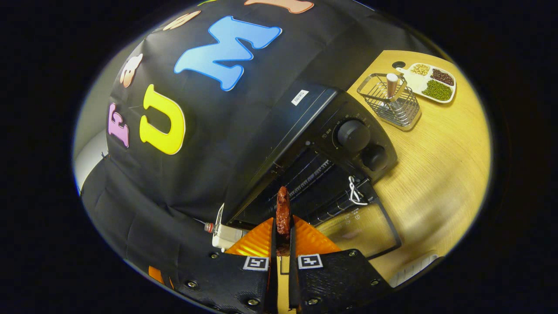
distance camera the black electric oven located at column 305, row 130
Looking through the camera, the black electric oven located at column 305, row 130 is about 13.4 cm away.
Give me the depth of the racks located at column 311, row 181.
The z-distance from the camera to the racks located at column 311, row 181 is 30.9 cm.
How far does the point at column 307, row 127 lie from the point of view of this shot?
In this image, the depth of the point at column 307, row 127 is roughly 13.2 cm.
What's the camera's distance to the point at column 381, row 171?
In this image, the depth of the point at column 381, row 171 is roughly 18.6 cm.
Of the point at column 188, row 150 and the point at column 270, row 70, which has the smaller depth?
Measured from the camera, the closer of the point at column 188, row 150 and the point at column 270, row 70 is the point at column 270, row 70.
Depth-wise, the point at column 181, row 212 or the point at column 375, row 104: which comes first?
Of the point at column 375, row 104 and the point at column 181, row 212, the one nearer the lens is the point at column 375, row 104.
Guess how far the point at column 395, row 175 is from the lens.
The point at column 395, row 175 sits 18.0 cm from the camera.
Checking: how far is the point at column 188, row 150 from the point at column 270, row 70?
As the crow flies, the point at column 188, row 150 to the point at column 270, row 70 is 49.2 cm.
